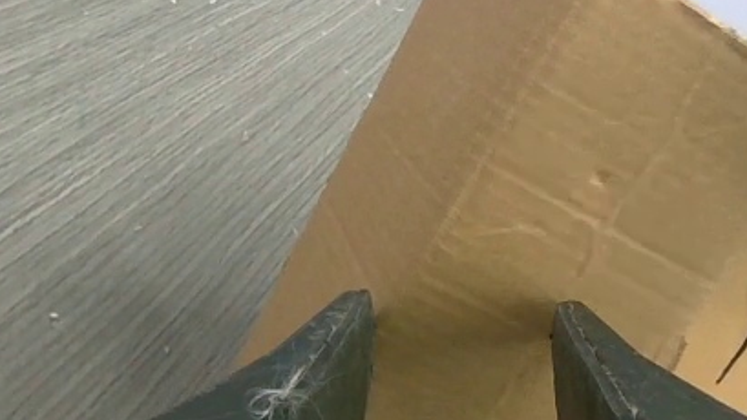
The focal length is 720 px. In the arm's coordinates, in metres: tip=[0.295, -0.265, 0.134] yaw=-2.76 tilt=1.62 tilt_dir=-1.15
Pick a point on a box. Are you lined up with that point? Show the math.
Box: pixel (568, 137)
Spot straight below the gripper: (455, 303)
Offset right in the picture ≈ -0.004 m
Offset up in the picture ≈ 0.018 m
Picture right, in the arm's axes = (cos(yaw), sin(yaw)) = (cos(-2.76), sin(-2.76)) = (-0.928, -0.372)
Picture up, in the arm's axes = (-sin(yaw), cos(yaw)) = (0.372, -0.928)
Move = offset right * picture right + offset up * picture up = -0.004 * (-0.928, -0.372) + 0.018 * (0.372, -0.928) = (0.010, -0.015) m
Goal = tip + move = (0.295, -0.265) + (0.010, -0.015) = (0.305, -0.280) m
Length of the move = sqrt(0.010^2 + (-0.015)^2) = 0.018 m
Lined up (within 0.02 m)? 0.018 < 0.02, so yes
